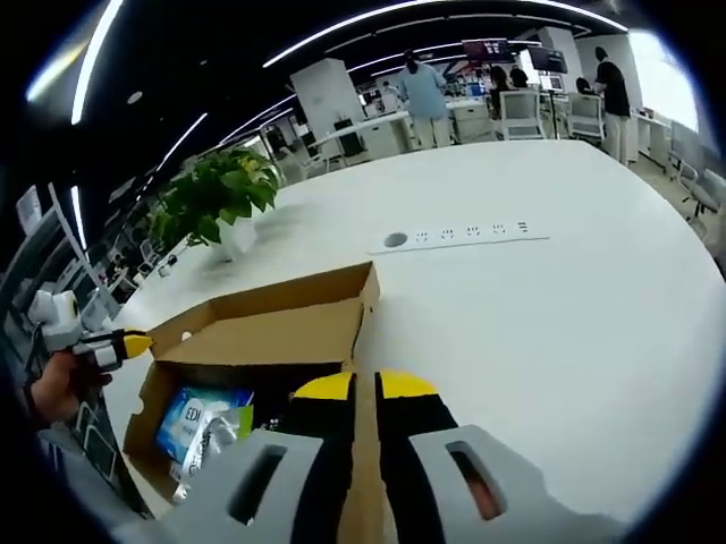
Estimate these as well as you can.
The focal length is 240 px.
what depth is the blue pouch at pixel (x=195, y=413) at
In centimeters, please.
Roughly 18.9 cm.
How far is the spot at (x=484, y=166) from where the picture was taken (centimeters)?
Roughly 52.0 cm.
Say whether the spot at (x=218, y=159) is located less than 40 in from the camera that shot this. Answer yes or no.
Yes.
